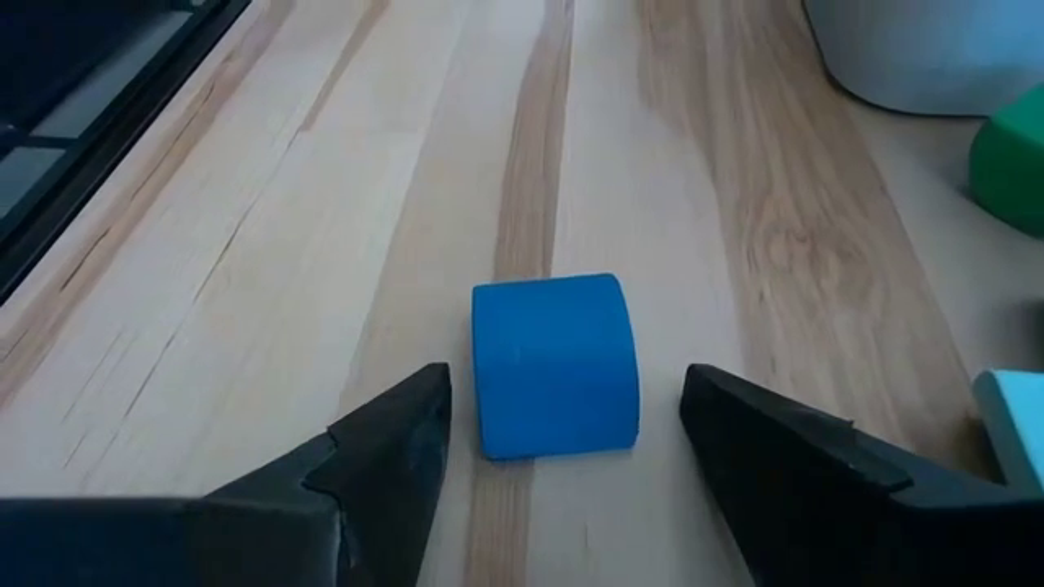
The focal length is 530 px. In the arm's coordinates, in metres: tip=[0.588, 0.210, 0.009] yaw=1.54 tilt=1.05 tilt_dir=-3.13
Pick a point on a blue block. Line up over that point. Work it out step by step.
Blue block: at (552, 339)
Going straight down, the gripper lands at: (579, 386)
Gap right in the picture ~ -0.005 m
Gap up in the picture ~ -0.005 m, ignoring height (the point only appears above the landing spot because of the viewpoint)
Picture right, in the arm's axes = (cos(yaw), sin(yaw)) = (cos(1.54), sin(1.54)) = (0.031, 1.000)
Picture up, in the arm's axes = (-sin(yaw), cos(yaw)) = (-1.000, 0.031)
Move = gap right * picture right + gap up * picture up = -0.005 * (0.031, 1.000) + (-0.005) * (-1.000, 0.031) = (0.005, -0.005) m
Goal = tip + move = (0.588, 0.210) + (0.005, -0.005) = (0.593, 0.205) m
Length of the move = sqrt(0.005**2 + (-0.005)**2) = 0.007 m
Lined up before the move (within 0.02 m)? 0.007 < 0.02, so yes
